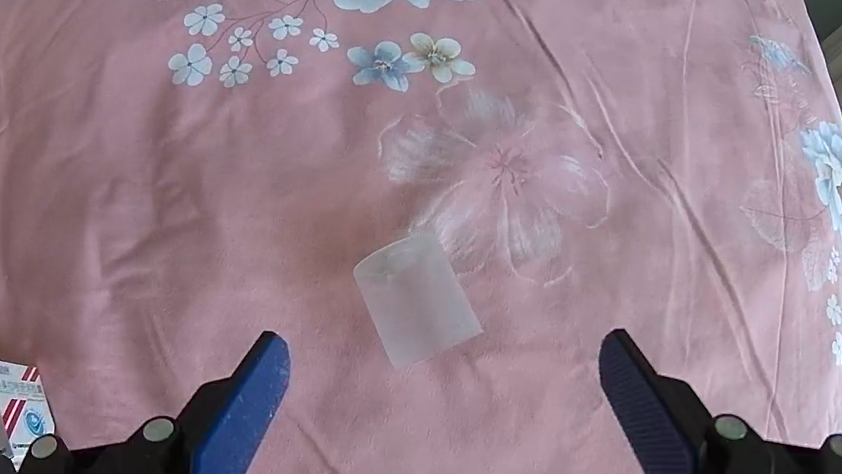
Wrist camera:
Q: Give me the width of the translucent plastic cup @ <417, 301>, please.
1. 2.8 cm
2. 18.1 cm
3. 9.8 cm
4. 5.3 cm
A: 4.
